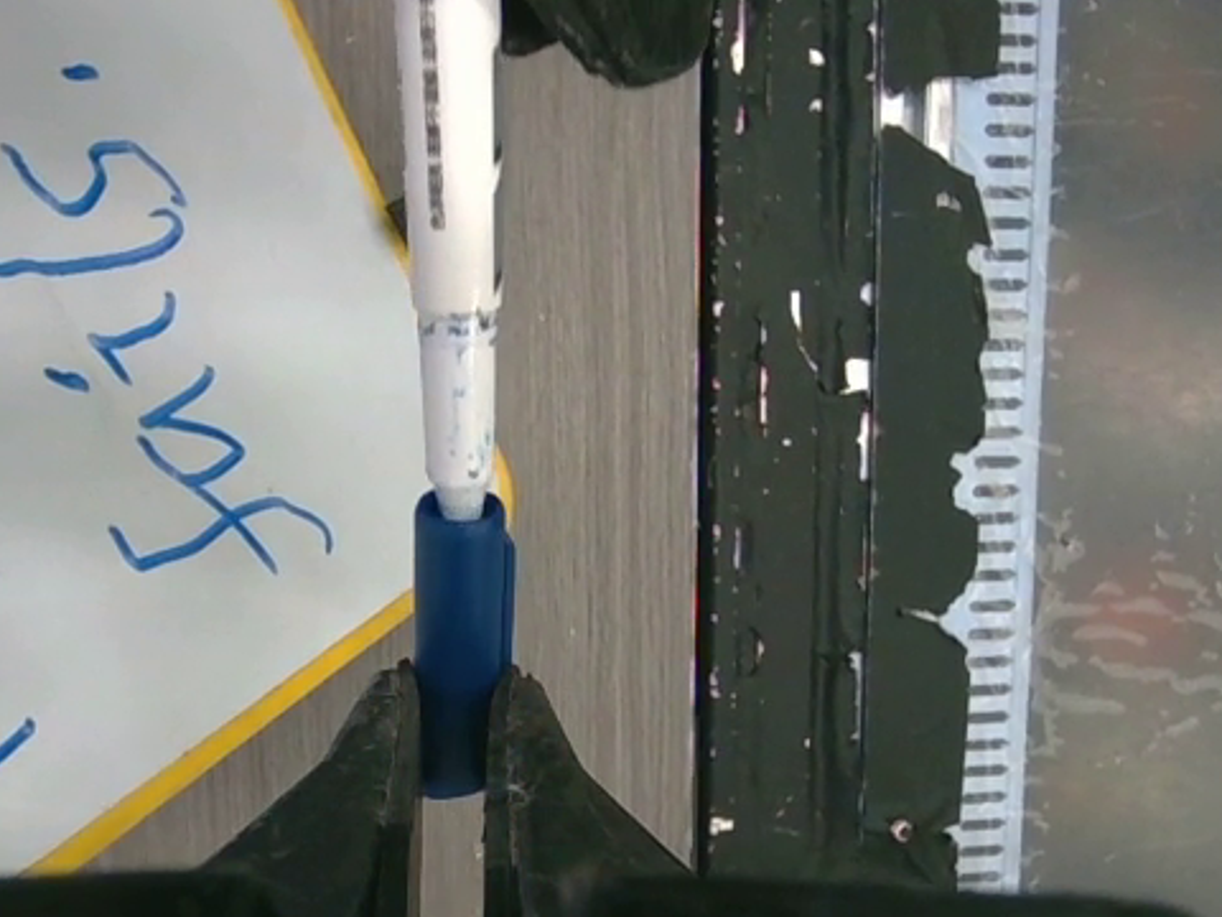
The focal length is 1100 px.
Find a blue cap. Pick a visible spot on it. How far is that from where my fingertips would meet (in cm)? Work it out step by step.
Where the fingertips would meet: pixel (446, 697), depth ~ 14.9 cm
Blue cap: pixel (456, 620), depth ~ 13.3 cm
Forward = object depth - fingertip depth = 13.3 - 14.9 = -1.6 cm
Right of the fingertips ~ 0.1 cm
Down from the fingertips ~ -1.1 cm
Distance = sqrt(forward**2 + right**2 + down**2) = sqrt((-1.6)**2 + 0.1**2 + (-1.1)**2) = 1.9 cm
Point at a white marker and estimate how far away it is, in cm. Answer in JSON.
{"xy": [449, 227], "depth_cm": 11.1}
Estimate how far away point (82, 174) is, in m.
0.274
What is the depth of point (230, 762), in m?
0.407
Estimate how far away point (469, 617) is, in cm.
13.3
